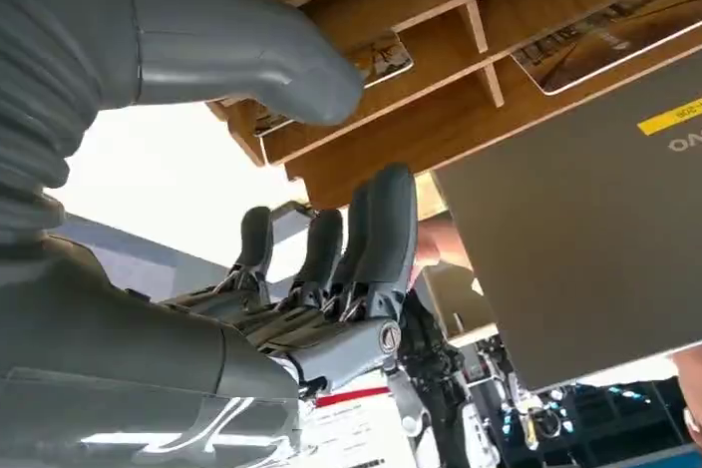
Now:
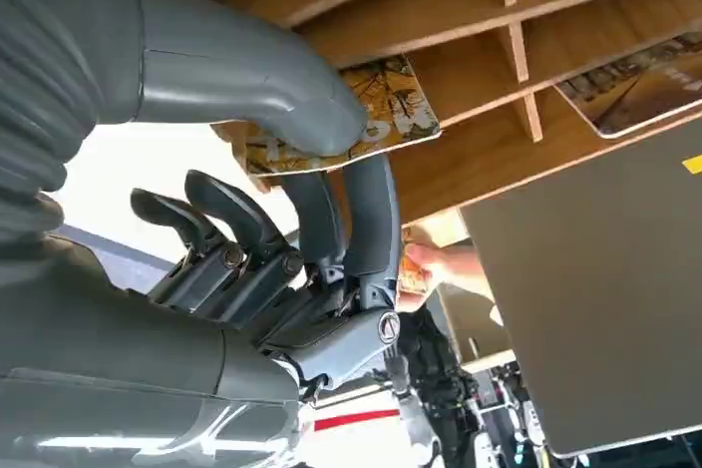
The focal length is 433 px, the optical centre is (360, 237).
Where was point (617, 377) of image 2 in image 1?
[581, 321]
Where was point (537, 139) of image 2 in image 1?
[499, 104]
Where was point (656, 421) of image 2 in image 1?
[614, 356]
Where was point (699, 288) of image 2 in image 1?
[651, 238]
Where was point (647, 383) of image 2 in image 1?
[607, 324]
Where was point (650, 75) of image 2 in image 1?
[587, 39]
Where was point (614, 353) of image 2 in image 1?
[578, 300]
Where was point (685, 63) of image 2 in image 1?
[616, 27]
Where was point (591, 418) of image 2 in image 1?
[558, 358]
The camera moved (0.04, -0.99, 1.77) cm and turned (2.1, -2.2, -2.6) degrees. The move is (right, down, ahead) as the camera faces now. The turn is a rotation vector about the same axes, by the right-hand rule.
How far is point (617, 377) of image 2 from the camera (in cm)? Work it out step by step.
In image 1: (581, 321)
Lens distortion: small
With the camera's turn undone = (581, 321) rotated by (-2.1, 2.2, 2.6) degrees = (600, 350)
Shift in y = 350 − 377 = -27 px
Pixels from centre = 350 − 237 = 113 px
Depth = (focal length × move down − pixels from centre × move ahead) / shift = (433 × (-0.99) − 113 × 1.77) / (-27) = (-428.67 − 200.01) / (-27) = -628.68 / (-27) = 23.3 cm
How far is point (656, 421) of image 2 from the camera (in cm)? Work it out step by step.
In image 1: (614, 356)
Lens distortion: small
With the camera's turn undone = (614, 356) rotated by (-2.1, 2.2, 2.6) degrees = (634, 389)
Shift in y = 389 − 421 = -32 px
Pixels from centre = 389 − 237 = 152 px
Depth = (focal length × move down − pixels from centre × move ahead) / shift = (433 × (-0.99) − 152 × 1.77) / (-32) = (-428.67 − 269.04) / (-32) = -697.71 / (-32) = 21.8 cm
